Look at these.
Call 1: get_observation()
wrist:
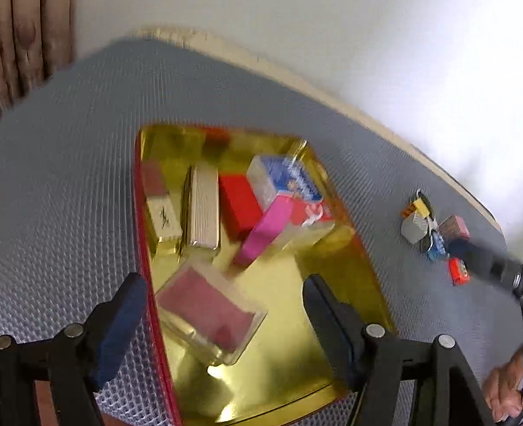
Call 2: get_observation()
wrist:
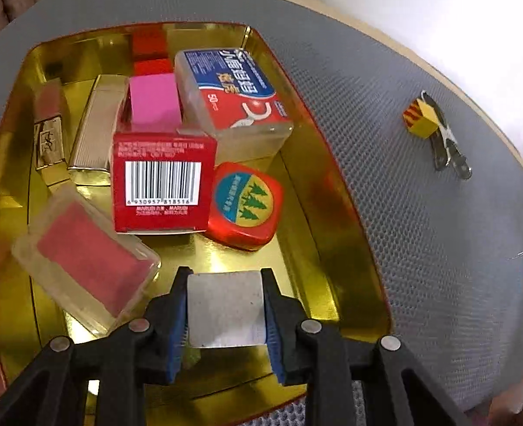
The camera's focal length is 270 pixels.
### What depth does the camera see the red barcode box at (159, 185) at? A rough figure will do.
4 inches

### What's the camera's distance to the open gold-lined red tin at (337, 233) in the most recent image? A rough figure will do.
6 inches

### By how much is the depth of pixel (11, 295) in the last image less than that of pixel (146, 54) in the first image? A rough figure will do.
11 inches

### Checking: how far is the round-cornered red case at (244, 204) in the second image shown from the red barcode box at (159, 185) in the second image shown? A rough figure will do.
2 inches

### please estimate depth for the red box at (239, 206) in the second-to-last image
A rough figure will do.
9 inches

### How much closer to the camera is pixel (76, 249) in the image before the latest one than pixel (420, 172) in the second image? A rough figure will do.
3 inches

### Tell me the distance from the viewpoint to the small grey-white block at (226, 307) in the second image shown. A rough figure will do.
4 inches

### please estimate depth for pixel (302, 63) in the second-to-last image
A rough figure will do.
19 inches

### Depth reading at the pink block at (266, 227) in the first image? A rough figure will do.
8 inches

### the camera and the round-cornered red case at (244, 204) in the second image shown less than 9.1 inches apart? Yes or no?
yes

